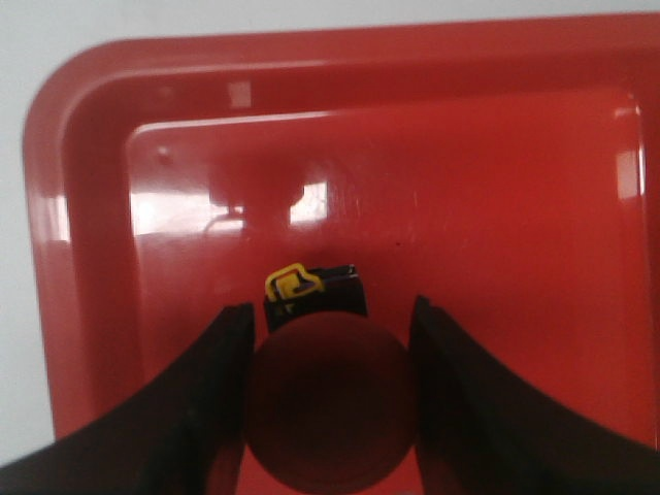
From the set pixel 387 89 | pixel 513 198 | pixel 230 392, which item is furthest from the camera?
pixel 513 198

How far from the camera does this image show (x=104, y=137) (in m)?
0.19

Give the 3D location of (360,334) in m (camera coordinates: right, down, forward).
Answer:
(0.006, 0.023, 0.107)

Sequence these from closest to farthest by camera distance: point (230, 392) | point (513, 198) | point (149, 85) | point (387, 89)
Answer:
point (230, 392) < point (149, 85) < point (387, 89) < point (513, 198)

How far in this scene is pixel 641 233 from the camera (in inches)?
8.84

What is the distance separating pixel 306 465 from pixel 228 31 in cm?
16.2

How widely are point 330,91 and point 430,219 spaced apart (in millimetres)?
69

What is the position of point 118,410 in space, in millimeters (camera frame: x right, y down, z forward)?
(-32, 28, 76)

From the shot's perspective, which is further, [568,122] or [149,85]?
[568,122]

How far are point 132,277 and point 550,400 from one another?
6.42 inches

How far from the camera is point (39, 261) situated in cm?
16.7

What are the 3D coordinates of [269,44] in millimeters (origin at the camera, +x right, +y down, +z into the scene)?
(-21, -62, 174)

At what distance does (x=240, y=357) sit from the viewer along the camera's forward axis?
0.11 meters

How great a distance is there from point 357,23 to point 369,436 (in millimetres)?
163

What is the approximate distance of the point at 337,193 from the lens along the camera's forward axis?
0.686ft

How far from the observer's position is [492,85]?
205 millimetres

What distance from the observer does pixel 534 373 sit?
0.22 metres

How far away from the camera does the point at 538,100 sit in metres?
0.22

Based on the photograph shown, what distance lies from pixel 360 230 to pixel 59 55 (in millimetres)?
135

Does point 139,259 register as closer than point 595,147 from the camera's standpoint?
Yes

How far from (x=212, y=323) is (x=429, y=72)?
0.419 ft

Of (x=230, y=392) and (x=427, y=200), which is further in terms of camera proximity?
(x=427, y=200)

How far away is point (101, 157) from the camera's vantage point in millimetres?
185
